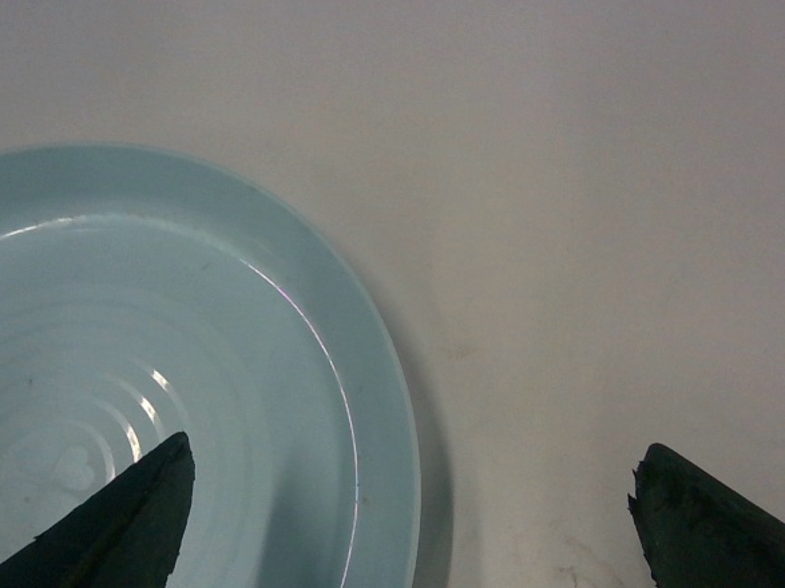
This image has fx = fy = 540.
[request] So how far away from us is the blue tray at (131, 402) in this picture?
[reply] About 13.7 centimetres
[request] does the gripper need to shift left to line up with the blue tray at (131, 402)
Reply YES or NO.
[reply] YES
